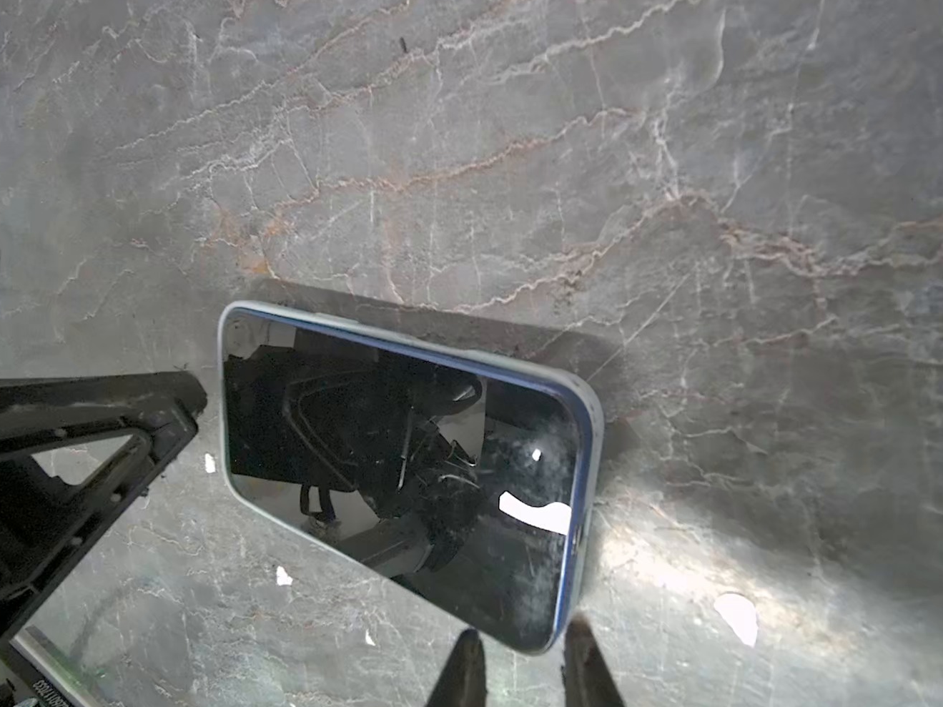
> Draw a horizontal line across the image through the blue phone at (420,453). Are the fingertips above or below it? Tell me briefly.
In the image, the fingertips are below the blue phone at (420,453).
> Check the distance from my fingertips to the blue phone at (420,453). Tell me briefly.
Close to 2.6 inches.
